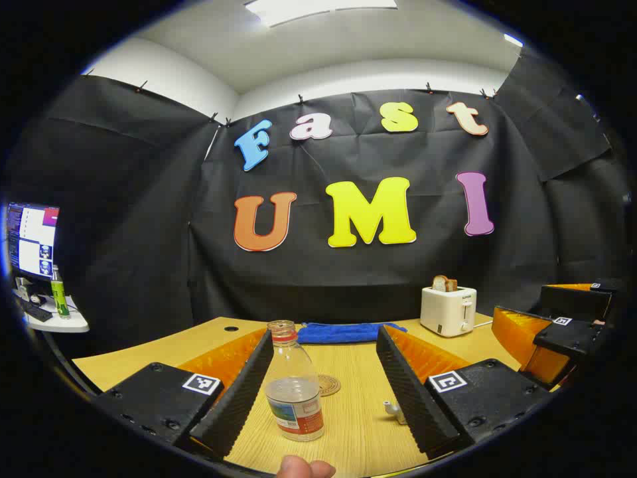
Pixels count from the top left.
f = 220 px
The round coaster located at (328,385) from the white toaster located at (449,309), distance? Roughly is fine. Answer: 37 centimeters.
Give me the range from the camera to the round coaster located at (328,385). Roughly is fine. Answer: 28 centimeters.
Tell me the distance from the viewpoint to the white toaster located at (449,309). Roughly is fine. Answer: 45 centimeters.
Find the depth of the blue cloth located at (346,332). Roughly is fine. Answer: 54 centimeters.
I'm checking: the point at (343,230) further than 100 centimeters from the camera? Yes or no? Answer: No.
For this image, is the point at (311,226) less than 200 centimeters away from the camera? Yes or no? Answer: Yes.
